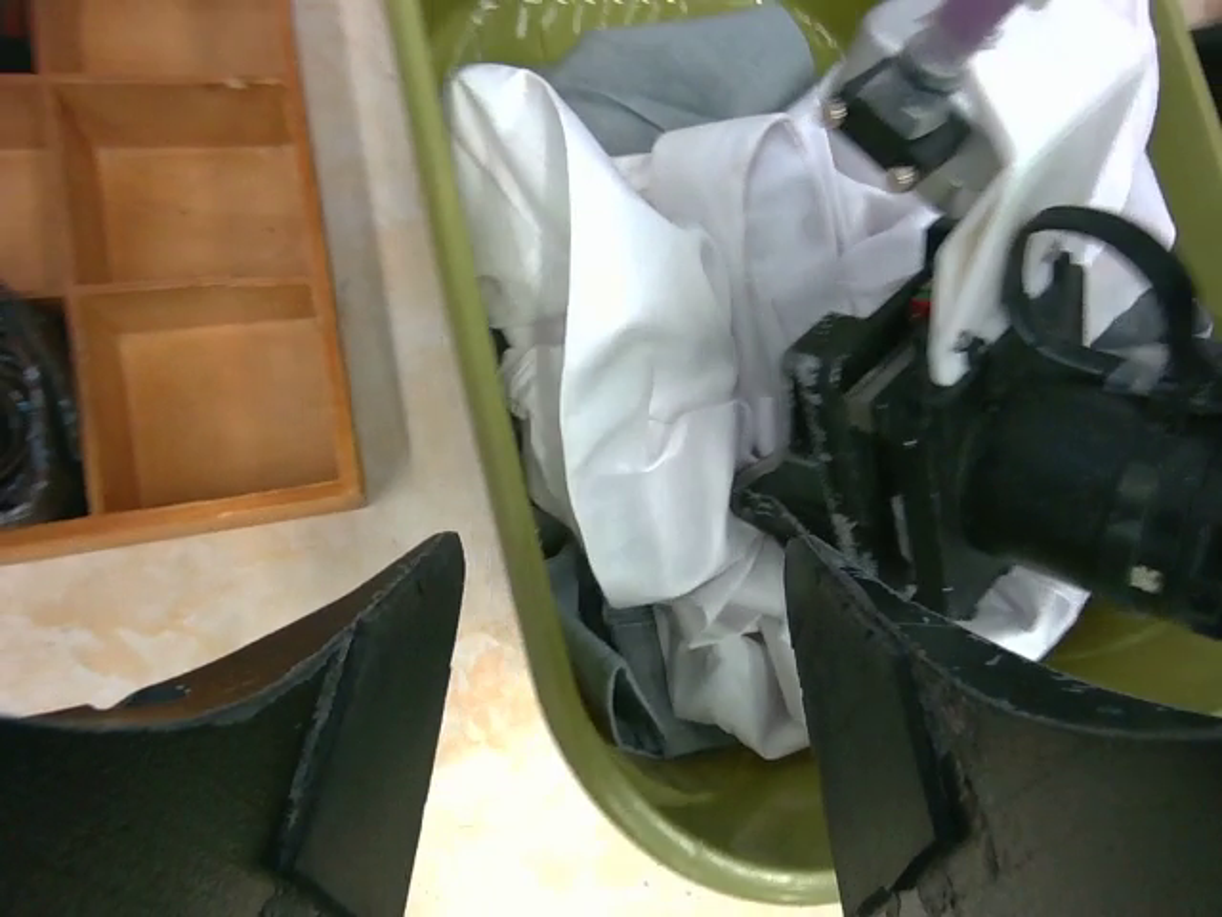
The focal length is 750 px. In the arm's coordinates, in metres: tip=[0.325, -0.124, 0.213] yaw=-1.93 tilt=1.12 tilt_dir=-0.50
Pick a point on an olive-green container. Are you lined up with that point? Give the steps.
Olive-green container: pixel (732, 820)
Going straight down, the gripper lands at: (515, 598)
Gap right in the image ≈ 0.047 m
Gap up in the image ≈ -0.067 m
Image right, in the arm's axes = (cos(yaw), sin(yaw)) = (cos(-1.93), sin(-1.93)) = (-0.352, -0.936)
Image up, in the arm's axes = (-sin(yaw), cos(yaw)) = (0.936, -0.352)
Move = gap right · image right + gap up · image up = 0.047 · (-0.352, -0.936) + (-0.067) · (0.936, -0.352) = (-0.079, -0.020) m
New position = tip + move = (0.325, -0.124) + (-0.079, -0.020) = (0.246, -0.144) m
Length of the move = √((-0.079)² + (-0.020)²) = 0.081 m
Lined up (within 0.02 m)? 0.081 ≥ 0.02, so no
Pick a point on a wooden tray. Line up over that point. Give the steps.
Wooden tray: pixel (163, 220)
Going straight down, the gripper lands at: (515, 598)
Gap right in the image ≈ -0.159 m
Gap up in the image ≈ 0.158 m
Image right, in the arm's axes = (cos(yaw), sin(yaw)) = (cos(-1.93), sin(-1.93)) = (-0.352, -0.936)
Image up, in the arm's axes = (-sin(yaw), cos(yaw)) = (0.936, -0.352)
Move = gap right · image right + gap up · image up = -0.159 · (-0.352, -0.936) + 0.158 · (0.936, -0.352) = (0.204, 0.093) m
New position = tip + move = (0.325, -0.124) + (0.204, 0.093) = (0.529, -0.031) m
Length of the move = √(0.204² + 0.093²) = 0.224 m
Already lined up (within 0.02 m)? 0.224 ≥ 0.02, so no
